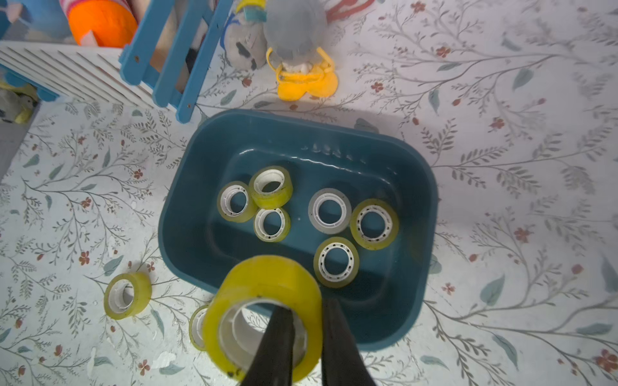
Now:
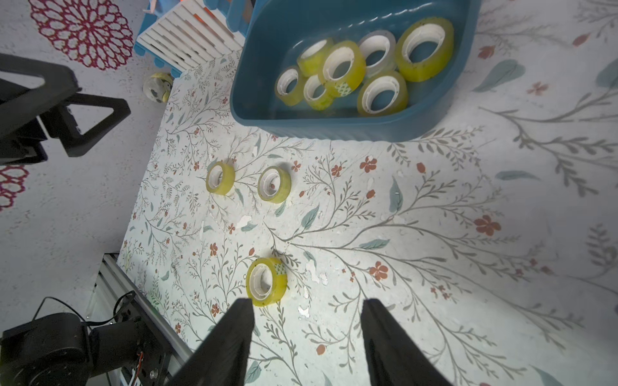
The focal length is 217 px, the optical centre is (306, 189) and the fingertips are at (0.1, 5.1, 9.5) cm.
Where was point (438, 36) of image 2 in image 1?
[386, 219]
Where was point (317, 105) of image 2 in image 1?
[269, 239]
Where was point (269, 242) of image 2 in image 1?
out of view
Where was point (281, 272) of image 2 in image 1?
out of view
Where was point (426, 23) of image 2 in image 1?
[377, 205]
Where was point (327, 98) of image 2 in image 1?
[282, 236]
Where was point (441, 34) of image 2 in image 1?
[388, 219]
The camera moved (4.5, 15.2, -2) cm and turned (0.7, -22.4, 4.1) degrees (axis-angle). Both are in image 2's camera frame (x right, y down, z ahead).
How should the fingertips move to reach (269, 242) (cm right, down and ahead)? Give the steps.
In image 1: out of view, so can't triangulate
Depth by eye ≈ 27.4 cm
Right of the camera ≈ -4.7 cm
Down from the camera ≈ 6.3 cm
From the fingertips = (right, down, depth) − fingertips = (-4.7, 6.3, 27.4) − (0.1, 5.1, 9.5) = (-4.8, 1.2, 17.9) cm
Between the fingers? no
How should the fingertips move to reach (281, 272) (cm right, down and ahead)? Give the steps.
In image 1: out of view, so can't triangulate
Depth by eye ≈ 24.3 cm
Right of the camera ≈ -2.7 cm
Down from the camera ≈ 8.8 cm
From the fingertips = (right, down, depth) − fingertips = (-2.7, 8.8, 24.3) − (0.1, 5.1, 9.5) = (-2.8, 3.7, 14.8) cm
Between the fingers? no
